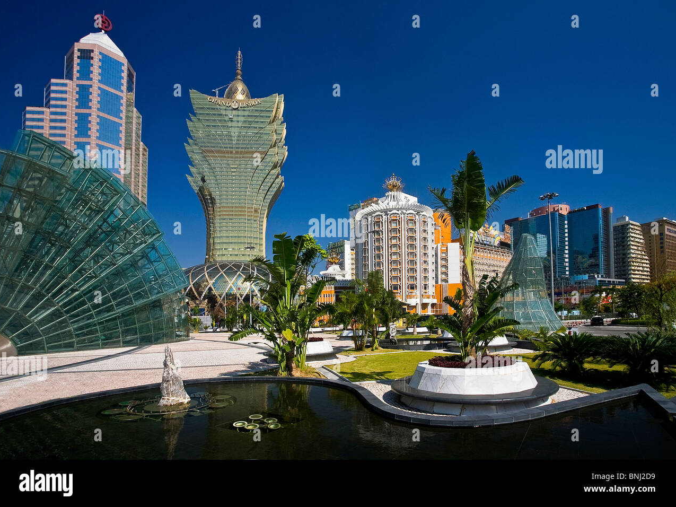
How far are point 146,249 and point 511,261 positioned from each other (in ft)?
101

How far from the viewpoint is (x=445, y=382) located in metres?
10.5

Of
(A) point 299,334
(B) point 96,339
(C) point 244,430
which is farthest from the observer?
(B) point 96,339

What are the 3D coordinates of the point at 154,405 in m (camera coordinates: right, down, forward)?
(-5.08, 4.21, 11.41)

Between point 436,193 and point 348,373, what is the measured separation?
857cm

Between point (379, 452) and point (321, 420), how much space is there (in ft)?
8.21

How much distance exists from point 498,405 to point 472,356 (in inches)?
80.1

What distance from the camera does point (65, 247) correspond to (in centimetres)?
2695

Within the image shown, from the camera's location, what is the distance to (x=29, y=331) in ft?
81.4

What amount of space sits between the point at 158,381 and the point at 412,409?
421 inches

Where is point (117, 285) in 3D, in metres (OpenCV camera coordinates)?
(-16.43, 2.40, 30.77)

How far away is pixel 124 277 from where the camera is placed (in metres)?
31.6

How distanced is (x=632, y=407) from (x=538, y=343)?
893cm

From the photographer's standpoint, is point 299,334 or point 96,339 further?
point 96,339

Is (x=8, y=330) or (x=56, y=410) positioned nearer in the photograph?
(x=56, y=410)

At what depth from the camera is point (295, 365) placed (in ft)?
53.2

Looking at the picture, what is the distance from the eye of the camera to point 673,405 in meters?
9.85

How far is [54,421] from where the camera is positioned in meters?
10.0

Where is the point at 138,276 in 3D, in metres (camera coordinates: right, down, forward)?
(-15.72, 1.78, 32.41)

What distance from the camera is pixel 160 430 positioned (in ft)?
29.5

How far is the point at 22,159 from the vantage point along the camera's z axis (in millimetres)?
23094

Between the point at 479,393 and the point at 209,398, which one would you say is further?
the point at 209,398

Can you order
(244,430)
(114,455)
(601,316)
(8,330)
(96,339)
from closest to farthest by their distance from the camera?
(114,455)
(244,430)
(8,330)
(96,339)
(601,316)
